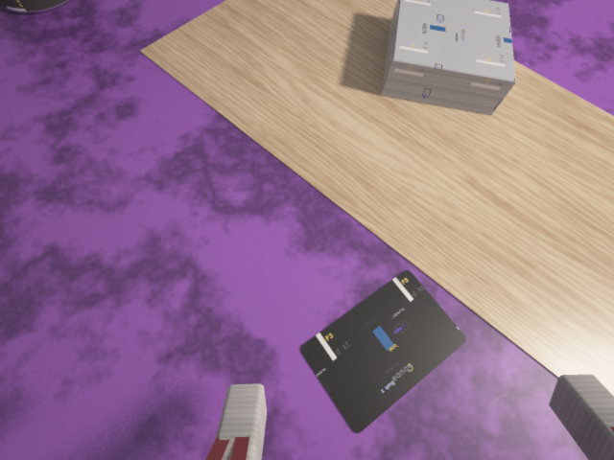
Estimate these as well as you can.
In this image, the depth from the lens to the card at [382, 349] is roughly 20.3 centimeters.
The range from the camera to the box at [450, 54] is 26.1 centimeters.
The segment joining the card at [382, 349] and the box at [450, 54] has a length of 21.9 centimeters.
